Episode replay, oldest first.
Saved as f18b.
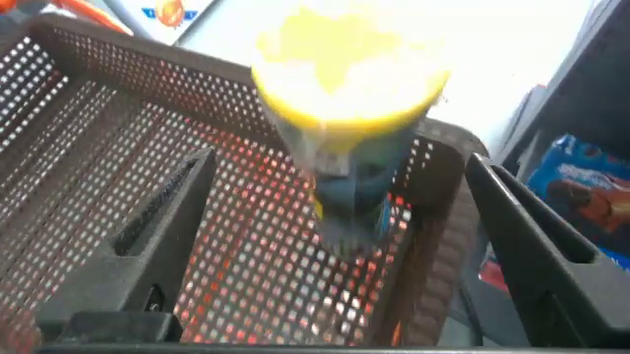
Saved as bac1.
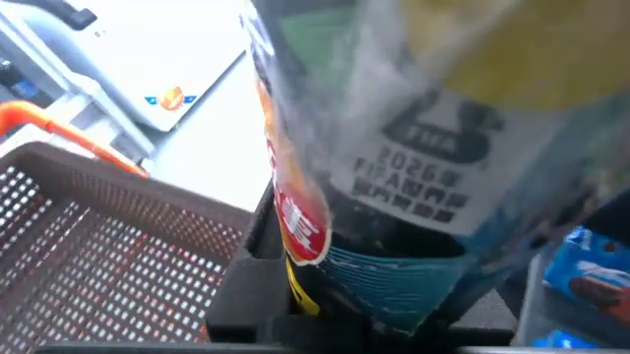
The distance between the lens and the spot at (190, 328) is three hundred twelve millimetres.
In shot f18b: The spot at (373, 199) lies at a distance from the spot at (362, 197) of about nine millimetres.
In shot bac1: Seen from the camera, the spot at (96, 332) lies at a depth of three hundred twenty-five millimetres.
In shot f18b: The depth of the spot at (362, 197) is one hundred thirty-seven millimetres.
